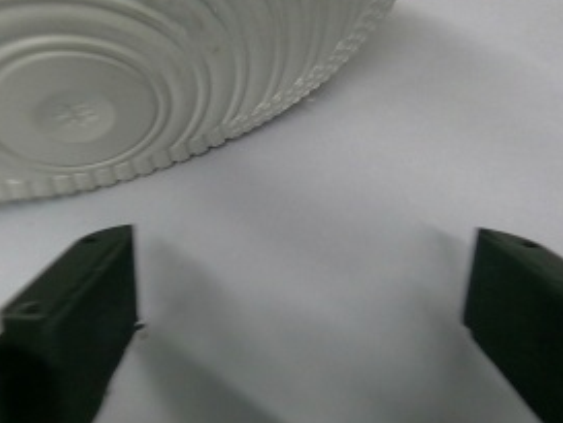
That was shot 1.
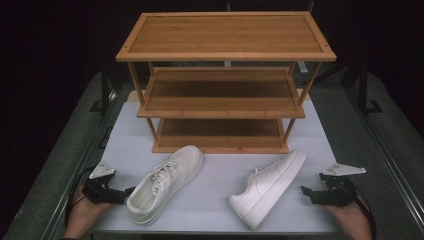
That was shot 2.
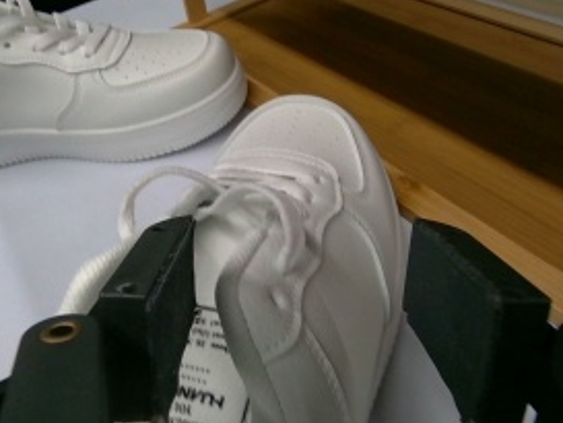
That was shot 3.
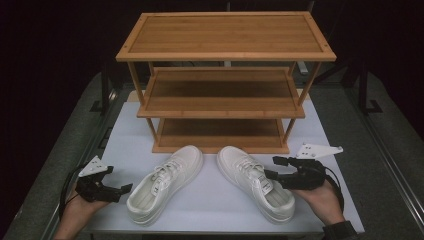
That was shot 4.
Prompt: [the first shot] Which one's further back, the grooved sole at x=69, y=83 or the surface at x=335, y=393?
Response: I think the surface at x=335, y=393.

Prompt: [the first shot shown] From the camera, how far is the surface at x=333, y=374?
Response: Maybe 106 millimeters.

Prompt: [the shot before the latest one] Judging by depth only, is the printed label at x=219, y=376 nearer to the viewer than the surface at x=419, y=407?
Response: Yes.

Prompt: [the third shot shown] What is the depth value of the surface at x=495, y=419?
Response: The surface at x=495, y=419 sits about 76 millimeters away.

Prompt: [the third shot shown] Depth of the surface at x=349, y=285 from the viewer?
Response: About 144 millimeters.

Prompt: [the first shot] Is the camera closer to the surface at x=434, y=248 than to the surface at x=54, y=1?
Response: No.

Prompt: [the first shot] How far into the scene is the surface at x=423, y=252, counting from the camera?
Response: Around 121 millimeters.

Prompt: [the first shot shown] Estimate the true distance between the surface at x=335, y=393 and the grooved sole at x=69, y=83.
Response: I'd say 87 millimeters.

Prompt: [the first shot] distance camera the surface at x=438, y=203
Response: Roughly 127 millimeters.

